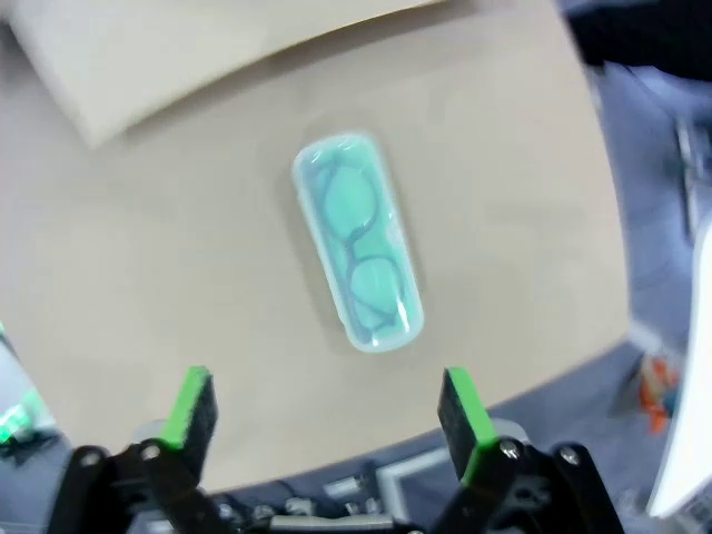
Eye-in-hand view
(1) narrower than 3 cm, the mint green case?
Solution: no
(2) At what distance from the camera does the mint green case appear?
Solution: about 27.8 cm
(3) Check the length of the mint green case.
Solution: about 16.4 cm
